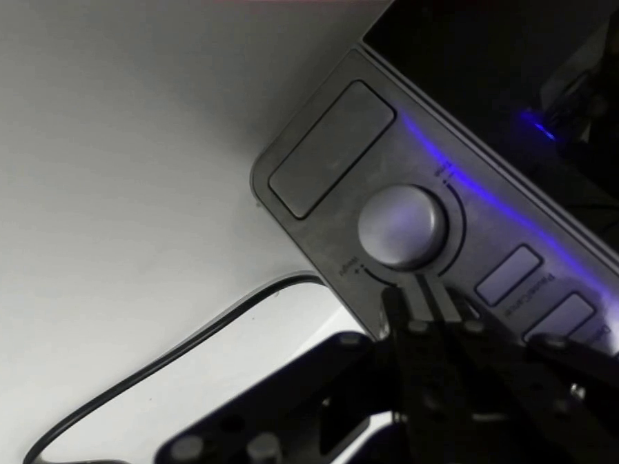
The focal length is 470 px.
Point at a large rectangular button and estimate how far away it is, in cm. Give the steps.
Location: (333, 149)
Opposite edges: (281, 201), (378, 95)
Size in the image = √((378 - 281)² + (201 - 95)²) = 144 px
Real size ≈ 5.9 cm
Distance = focal length × real size / size in the image = 470 × 5.9 / 144 = 19.3 cm
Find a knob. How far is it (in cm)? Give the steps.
Location: (401, 225)
Opposite edges: (357, 227), (447, 227)
Size in the image = 447 - 357 = 90 px
Real size ≈ 3.3 cm
Distance = focal length × real size / size in the image = 470 × 3.3 / 90 = 17.2 cm
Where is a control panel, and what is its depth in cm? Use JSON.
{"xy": [381, 158], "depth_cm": 18.6}
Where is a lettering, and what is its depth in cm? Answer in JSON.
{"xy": [531, 293], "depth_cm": 15.7}
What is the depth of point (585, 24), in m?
0.161
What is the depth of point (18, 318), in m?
0.211
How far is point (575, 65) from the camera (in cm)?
16.0
